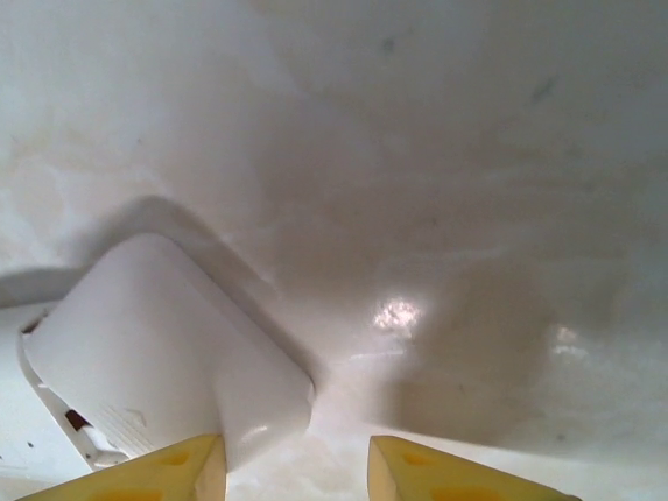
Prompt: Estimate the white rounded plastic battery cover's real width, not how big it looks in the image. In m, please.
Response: Approx. 0.051m.

